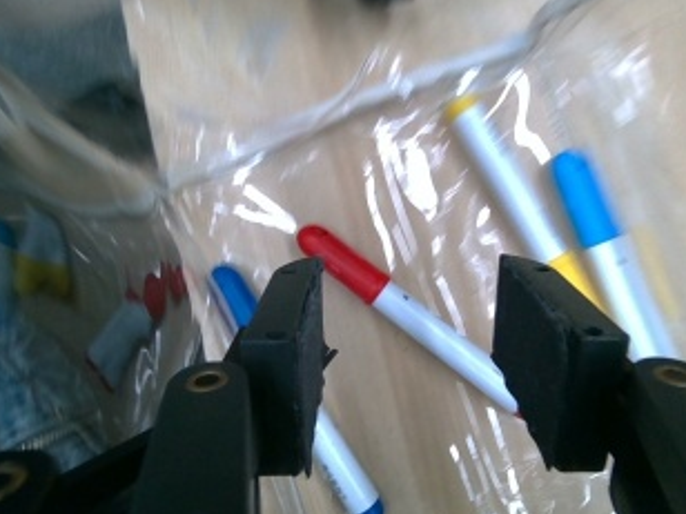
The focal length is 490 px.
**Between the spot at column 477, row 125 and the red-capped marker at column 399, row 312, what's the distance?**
Roughly 9 centimetres.

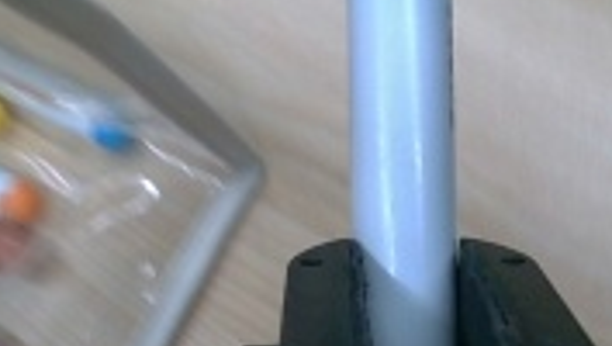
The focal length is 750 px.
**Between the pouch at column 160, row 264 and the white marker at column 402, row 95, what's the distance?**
Roughly 16 centimetres.

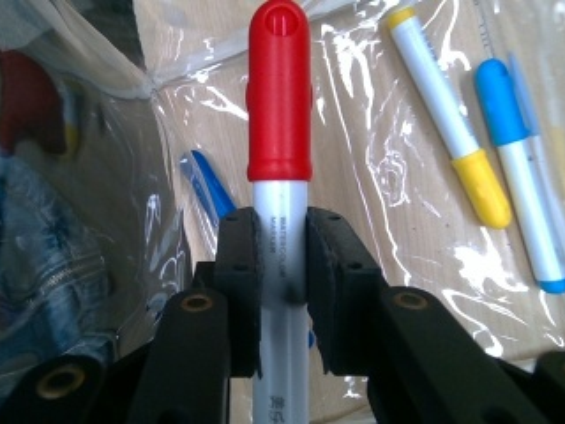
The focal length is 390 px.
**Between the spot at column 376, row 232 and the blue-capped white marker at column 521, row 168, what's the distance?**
Roughly 8 centimetres.

